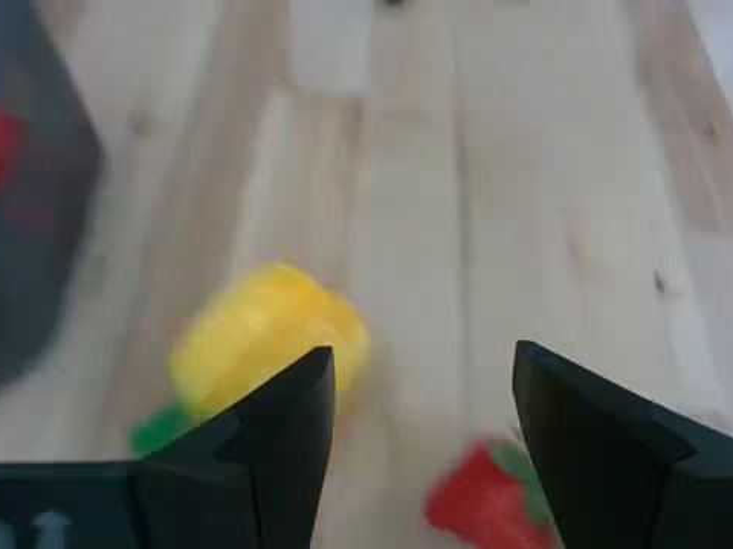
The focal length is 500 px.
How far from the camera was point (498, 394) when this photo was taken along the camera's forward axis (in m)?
0.166

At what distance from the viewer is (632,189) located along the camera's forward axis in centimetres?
21.0

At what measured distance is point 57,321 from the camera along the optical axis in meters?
0.175

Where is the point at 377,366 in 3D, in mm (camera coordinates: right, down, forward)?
(4, 32, 171)

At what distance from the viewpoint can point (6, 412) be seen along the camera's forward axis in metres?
0.162

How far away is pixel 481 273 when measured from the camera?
0.621ft

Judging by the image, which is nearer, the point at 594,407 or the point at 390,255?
the point at 594,407

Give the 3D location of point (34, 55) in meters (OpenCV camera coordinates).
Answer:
(-0.108, -0.071, 0.161)

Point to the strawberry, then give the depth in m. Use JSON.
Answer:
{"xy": [486, 491], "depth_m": 0.126}

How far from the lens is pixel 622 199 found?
8.17 inches

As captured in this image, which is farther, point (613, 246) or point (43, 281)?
point (613, 246)

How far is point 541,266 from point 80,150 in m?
0.184

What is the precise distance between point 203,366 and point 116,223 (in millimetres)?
100

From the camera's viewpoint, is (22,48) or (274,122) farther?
(274,122)

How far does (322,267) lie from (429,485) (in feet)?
0.283

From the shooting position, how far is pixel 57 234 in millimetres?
175

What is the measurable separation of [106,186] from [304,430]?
0.175 meters

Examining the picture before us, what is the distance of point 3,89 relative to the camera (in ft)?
0.475

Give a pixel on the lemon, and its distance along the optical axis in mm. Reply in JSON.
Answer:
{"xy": [272, 339], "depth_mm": 130}
